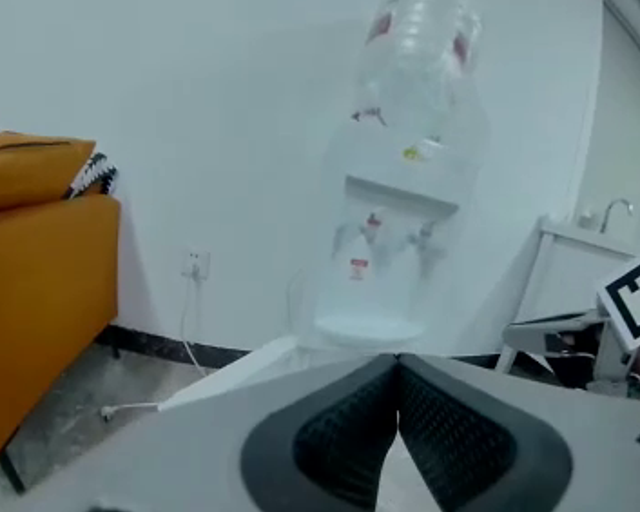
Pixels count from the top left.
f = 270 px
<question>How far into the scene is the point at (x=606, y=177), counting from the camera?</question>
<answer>About 107.0 cm.</answer>
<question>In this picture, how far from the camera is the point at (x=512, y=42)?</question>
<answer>About 71.0 cm.</answer>
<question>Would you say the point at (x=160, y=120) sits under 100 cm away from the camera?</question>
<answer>Yes.</answer>
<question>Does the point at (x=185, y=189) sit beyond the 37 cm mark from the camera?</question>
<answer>Yes.</answer>
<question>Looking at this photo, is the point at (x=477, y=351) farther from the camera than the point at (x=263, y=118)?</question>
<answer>Yes.</answer>
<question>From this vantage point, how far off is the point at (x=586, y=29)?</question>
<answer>About 68.0 cm.</answer>
